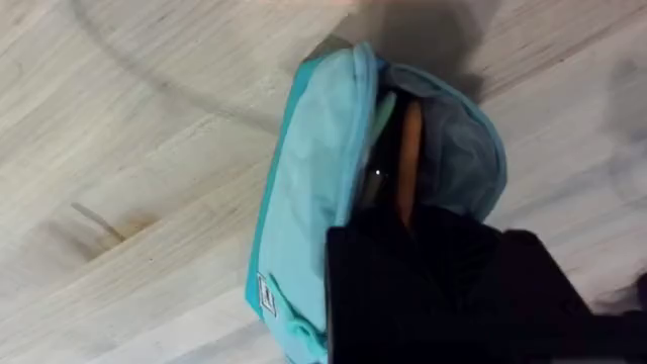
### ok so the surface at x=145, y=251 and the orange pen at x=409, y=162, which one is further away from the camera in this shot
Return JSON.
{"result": "surface at x=145, y=251"}

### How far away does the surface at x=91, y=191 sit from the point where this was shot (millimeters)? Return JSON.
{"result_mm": 266}

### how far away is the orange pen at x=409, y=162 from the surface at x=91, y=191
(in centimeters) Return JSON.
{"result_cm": 22.5}

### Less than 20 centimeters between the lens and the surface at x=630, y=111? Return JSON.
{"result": false}

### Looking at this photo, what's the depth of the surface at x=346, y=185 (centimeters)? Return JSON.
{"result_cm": 17.8}

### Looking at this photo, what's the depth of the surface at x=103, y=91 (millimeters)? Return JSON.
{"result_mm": 227}

